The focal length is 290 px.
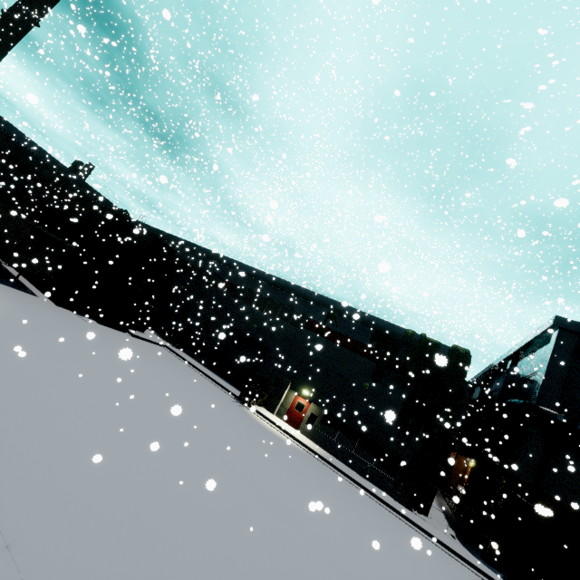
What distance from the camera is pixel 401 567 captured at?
420 inches

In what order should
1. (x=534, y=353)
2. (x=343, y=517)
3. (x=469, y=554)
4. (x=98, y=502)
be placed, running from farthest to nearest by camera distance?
(x=534, y=353)
(x=469, y=554)
(x=343, y=517)
(x=98, y=502)

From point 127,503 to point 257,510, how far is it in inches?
169

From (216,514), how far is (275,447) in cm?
929

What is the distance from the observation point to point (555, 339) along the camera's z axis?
64.2ft

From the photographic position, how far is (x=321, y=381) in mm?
23547

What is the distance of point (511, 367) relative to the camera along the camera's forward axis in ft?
91.4

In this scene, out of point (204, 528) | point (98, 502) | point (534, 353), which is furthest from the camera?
point (534, 353)

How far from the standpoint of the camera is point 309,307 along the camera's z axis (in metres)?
26.6

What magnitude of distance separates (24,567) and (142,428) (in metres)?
6.06

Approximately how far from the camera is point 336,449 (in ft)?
69.4

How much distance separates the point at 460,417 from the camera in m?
20.4

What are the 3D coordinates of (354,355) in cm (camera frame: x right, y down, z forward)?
(525, 532, 2350)

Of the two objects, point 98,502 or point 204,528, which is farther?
point 204,528

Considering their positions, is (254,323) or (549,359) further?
(254,323)

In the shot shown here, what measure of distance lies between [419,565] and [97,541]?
12704 millimetres

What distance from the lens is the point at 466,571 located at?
1409 cm

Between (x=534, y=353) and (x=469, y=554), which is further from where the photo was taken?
(x=534, y=353)

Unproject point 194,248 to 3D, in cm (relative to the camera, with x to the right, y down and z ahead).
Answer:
(-1058, -456, 3209)

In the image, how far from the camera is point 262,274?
97.6 ft

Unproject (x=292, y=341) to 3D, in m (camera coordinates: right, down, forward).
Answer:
(0.20, 4.56, 25.83)

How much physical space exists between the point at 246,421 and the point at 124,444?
10652 mm

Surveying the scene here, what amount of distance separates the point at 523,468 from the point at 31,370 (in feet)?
82.5
